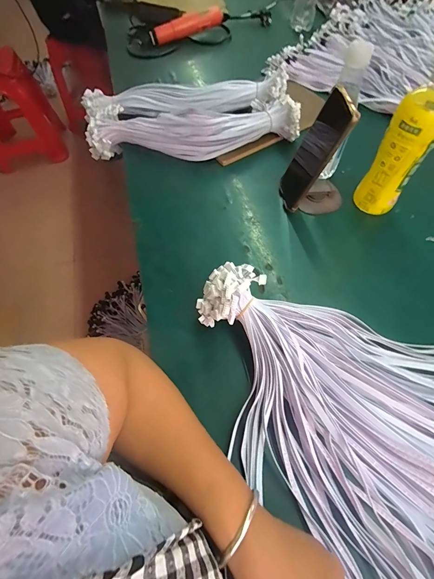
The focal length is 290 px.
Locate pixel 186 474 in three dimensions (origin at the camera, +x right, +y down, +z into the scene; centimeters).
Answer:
(-2.6, 15.7, 24.9)

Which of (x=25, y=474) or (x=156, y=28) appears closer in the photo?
(x=25, y=474)

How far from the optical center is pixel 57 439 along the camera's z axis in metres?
0.15

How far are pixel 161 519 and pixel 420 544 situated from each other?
25.8 centimetres

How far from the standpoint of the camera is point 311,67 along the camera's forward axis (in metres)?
0.68

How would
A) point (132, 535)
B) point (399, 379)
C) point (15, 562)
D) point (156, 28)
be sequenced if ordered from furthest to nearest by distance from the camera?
1. point (156, 28)
2. point (399, 379)
3. point (132, 535)
4. point (15, 562)

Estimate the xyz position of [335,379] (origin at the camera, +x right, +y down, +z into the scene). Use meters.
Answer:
(0.136, 0.104, 0.337)

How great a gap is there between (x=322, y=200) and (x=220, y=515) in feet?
1.52

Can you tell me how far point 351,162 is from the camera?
544 mm

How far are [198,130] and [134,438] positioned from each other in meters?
0.50

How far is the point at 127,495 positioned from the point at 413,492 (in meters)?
0.29

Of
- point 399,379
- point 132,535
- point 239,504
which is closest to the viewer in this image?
point 132,535

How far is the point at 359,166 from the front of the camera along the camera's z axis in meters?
0.54

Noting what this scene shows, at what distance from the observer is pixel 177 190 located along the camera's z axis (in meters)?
0.54

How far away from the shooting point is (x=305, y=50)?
68.8cm

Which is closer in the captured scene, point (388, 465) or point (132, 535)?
point (132, 535)

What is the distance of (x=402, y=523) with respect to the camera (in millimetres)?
283

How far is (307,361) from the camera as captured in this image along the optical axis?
1.108 ft

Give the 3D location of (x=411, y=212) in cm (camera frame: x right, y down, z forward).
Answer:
(32.8, -13.0, 49.4)

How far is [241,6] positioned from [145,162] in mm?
949

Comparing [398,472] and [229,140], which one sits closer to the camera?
[398,472]

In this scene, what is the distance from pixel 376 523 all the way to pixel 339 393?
11.8 cm

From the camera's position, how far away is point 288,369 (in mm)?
335
